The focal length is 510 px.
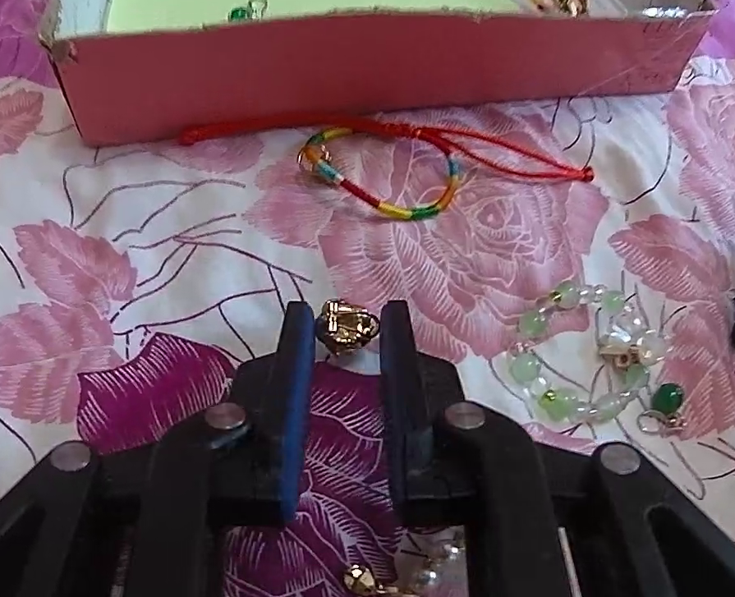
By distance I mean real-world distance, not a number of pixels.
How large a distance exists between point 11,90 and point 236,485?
16.9 centimetres

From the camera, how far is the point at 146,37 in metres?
0.11

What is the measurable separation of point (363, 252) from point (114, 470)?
0.09m

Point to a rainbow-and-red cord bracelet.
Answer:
[383,173]

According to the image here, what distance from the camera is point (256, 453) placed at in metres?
0.08

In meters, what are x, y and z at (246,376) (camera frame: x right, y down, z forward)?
(-0.022, 0.015, 0.092)

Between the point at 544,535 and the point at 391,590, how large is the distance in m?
0.06

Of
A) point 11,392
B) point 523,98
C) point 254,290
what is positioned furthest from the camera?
point 523,98

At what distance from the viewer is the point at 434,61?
0.15 metres

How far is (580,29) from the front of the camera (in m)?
0.15

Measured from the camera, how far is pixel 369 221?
149mm

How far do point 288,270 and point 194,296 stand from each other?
0.089ft

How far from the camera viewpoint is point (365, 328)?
130 millimetres

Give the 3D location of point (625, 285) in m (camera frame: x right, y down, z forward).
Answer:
(0.086, -0.001, 0.154)

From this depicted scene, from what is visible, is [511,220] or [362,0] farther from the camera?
[362,0]

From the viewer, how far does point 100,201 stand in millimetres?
136

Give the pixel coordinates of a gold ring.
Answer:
[348,328]

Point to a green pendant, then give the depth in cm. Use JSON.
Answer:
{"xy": [668, 400], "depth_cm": 13.6}

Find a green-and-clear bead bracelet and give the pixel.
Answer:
(581, 363)

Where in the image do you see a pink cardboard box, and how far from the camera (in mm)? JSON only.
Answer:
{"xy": [367, 75], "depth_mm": 147}

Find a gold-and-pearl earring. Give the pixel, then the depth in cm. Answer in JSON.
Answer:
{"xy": [429, 576], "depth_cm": 10.9}

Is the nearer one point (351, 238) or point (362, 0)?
point (351, 238)

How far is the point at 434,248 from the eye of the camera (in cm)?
14.9
